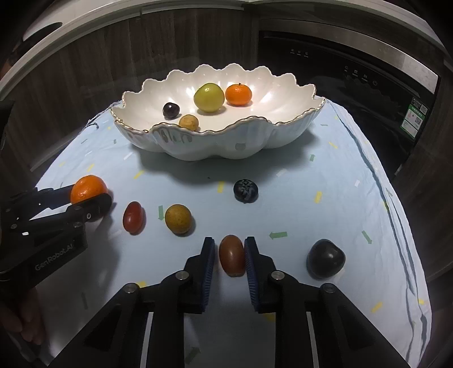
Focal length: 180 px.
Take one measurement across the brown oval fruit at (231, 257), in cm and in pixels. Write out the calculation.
Actual size ≈ 3.0 cm
Opposite edges: (230, 234), (233, 277)
Apparent size = √((233 - 230)² + (277 - 234)²) = 43 px
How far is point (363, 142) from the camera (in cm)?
21.5
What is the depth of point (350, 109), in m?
0.329
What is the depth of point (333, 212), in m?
0.144
